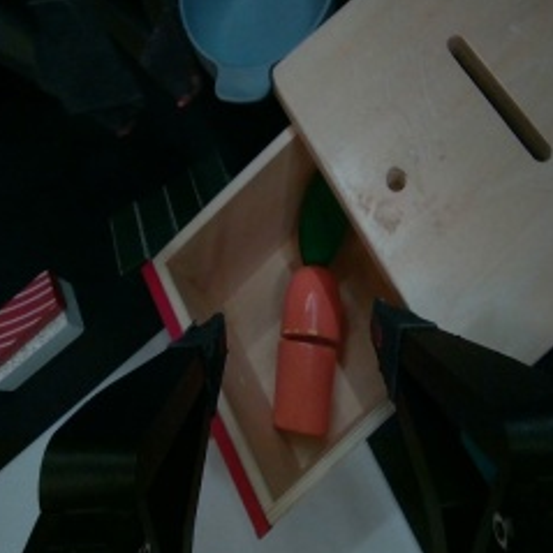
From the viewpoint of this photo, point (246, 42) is 308 millimetres away.
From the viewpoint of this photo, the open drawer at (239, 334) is 250 millimetres away.
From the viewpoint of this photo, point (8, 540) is 248 millimetres away.
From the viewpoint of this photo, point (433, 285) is 150 millimetres away.
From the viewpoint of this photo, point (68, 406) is 263 millimetres away.
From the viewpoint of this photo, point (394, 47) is 177 millimetres away.
